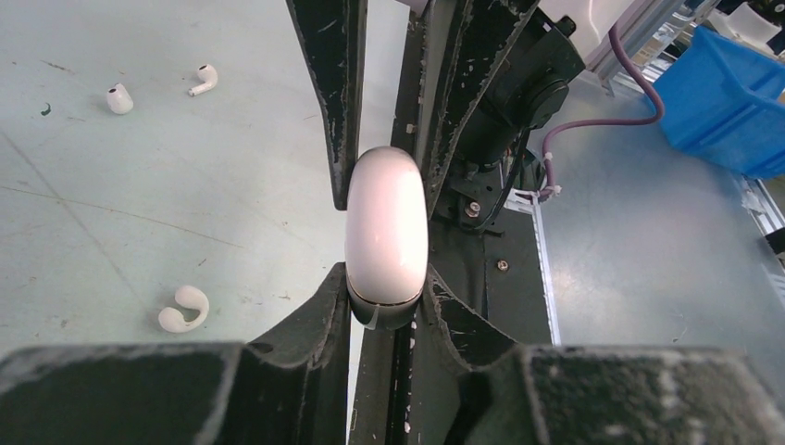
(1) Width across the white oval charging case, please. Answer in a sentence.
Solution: From the image, the width of the white oval charging case is estimated at 2.3 cm.
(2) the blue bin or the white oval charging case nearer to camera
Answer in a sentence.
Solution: Of the blue bin and the white oval charging case, the lower depth value goes to the white oval charging case.
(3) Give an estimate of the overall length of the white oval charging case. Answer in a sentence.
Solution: The maximum extent of the white oval charging case is roughly 5.3 cm.
